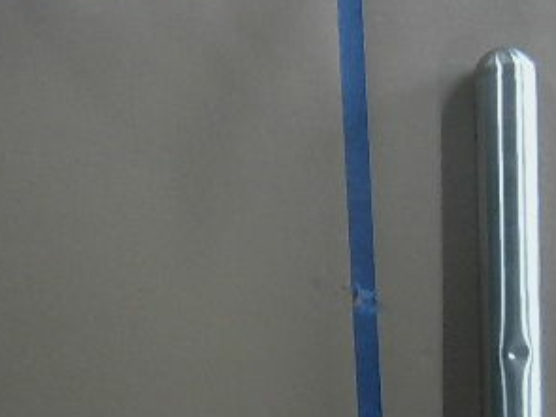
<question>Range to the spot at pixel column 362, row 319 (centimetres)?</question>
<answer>Around 35.3 cm.</answer>
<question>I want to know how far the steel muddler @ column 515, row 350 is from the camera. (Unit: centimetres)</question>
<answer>33.3 cm.</answer>
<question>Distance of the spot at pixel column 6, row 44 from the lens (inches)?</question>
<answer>14.2 in or so.</answer>
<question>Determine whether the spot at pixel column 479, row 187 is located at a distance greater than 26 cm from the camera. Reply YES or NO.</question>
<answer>YES</answer>
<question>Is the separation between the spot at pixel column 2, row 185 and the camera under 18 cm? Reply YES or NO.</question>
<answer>NO</answer>
